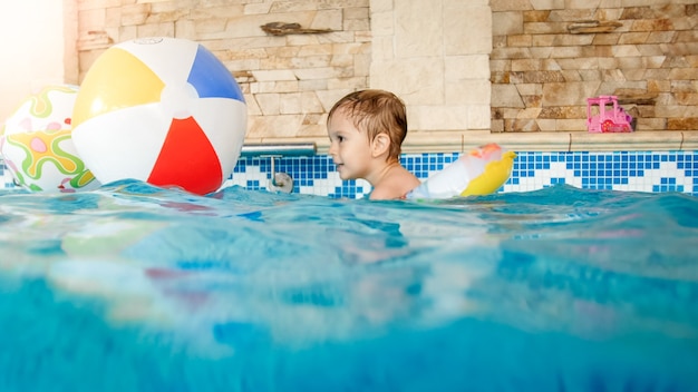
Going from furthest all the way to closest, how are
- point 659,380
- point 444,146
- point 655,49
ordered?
point 655,49 > point 444,146 > point 659,380

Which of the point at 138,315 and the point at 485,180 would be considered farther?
the point at 485,180

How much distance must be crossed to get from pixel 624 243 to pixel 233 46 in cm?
556

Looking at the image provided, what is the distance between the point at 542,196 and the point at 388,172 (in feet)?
2.67

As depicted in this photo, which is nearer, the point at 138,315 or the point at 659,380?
the point at 659,380

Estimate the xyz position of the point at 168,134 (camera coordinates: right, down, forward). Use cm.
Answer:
(-73, -25, 267)

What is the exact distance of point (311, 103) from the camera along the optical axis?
613 cm

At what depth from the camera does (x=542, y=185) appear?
440cm

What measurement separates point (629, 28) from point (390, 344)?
221 inches

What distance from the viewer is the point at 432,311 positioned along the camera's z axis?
895 mm

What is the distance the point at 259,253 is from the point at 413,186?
1.93 metres

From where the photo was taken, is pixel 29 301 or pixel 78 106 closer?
pixel 29 301

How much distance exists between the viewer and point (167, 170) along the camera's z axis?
271 centimetres

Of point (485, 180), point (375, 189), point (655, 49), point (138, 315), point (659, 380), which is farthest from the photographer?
point (655, 49)

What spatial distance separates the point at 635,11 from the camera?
5.67 metres

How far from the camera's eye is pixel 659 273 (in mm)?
1015

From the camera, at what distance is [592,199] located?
2533 millimetres

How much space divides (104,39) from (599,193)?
17.8 ft

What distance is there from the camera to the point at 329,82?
607 centimetres

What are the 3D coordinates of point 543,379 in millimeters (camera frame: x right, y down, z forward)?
(242, 228, 816)

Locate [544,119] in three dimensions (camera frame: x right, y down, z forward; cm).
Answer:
(171, -67, 574)

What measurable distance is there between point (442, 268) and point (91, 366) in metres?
0.55

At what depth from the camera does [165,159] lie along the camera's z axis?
2.69 m
